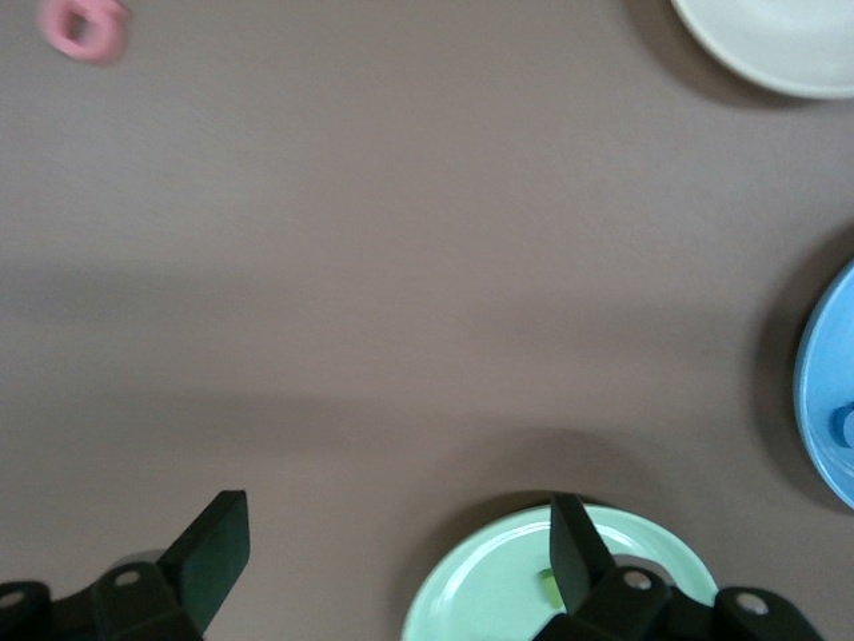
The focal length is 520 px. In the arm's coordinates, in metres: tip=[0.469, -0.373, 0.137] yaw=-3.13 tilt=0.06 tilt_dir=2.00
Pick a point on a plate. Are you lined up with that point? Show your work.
Plate: pixel (787, 46)
Where the gripper would land: (407, 396)
Gap right in the image: about 0.207 m
Gap up in the image: about 0.189 m
Image right, in the arm's axes = (cos(yaw), sin(yaw)) = (cos(-3.13), sin(-3.13)) = (-1.000, -0.012)
Image up, in the arm's axes = (-sin(yaw), cos(yaw)) = (0.012, -1.000)
Move = gap right * image right + gap up * image up = 0.207 * (-1.000, -0.012) + 0.189 * (0.012, -1.000) = (-0.205, -0.191) m
Goal = tip + move = (0.469, -0.373) + (-0.205, -0.191) = (0.264, -0.564) m
Length of the move = sqrt((-0.205)^2 + (-0.191)^2) = 0.280 m
Lined up (within 0.02 m)? 0.280 >= 0.02, so no
